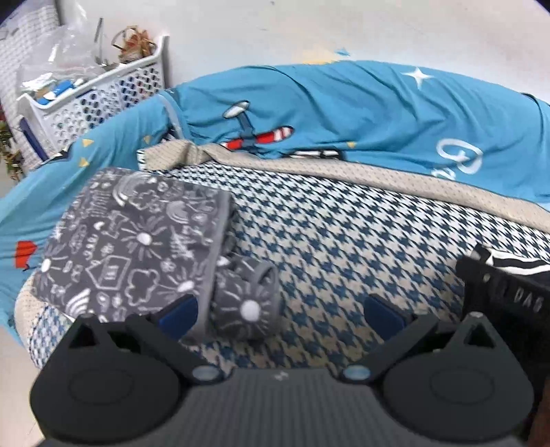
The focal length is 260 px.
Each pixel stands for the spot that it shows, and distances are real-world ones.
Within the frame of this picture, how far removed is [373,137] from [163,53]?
2.043 ft

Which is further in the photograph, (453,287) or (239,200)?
(239,200)

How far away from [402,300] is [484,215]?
19.4 cm

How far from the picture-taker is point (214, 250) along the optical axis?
234 millimetres

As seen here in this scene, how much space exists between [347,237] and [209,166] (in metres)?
0.33

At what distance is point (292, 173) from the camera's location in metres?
0.41

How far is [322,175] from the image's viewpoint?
38.5cm

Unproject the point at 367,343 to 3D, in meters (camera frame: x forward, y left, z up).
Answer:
(0.204, -0.077, -0.094)

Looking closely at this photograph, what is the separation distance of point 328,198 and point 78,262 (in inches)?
12.60

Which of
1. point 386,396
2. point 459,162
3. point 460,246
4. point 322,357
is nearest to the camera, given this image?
point 386,396

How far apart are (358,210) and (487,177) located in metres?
0.21

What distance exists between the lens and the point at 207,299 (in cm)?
19.9

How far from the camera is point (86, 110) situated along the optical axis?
39.0 centimetres

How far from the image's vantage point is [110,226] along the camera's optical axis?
238mm

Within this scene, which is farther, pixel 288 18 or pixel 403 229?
pixel 288 18

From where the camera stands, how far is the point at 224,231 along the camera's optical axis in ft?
0.84

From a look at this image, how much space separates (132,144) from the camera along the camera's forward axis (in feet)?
1.42

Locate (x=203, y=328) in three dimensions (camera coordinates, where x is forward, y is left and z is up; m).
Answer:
(0.181, 0.059, -0.070)

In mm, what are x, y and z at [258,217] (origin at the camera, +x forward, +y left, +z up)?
(343, 30, 26)

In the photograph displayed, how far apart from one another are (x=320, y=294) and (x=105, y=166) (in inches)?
17.27

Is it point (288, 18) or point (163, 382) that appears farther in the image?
point (288, 18)

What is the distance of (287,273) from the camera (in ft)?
0.88

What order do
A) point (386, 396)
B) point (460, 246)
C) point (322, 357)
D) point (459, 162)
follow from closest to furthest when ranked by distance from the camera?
point (386, 396), point (322, 357), point (460, 246), point (459, 162)
